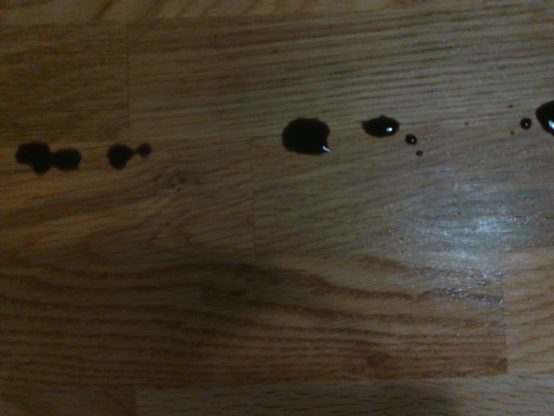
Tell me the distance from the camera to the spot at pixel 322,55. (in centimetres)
22.5 centimeters
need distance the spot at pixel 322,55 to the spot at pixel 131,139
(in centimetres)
8.9 centimeters
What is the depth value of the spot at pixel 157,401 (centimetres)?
21.4 centimeters
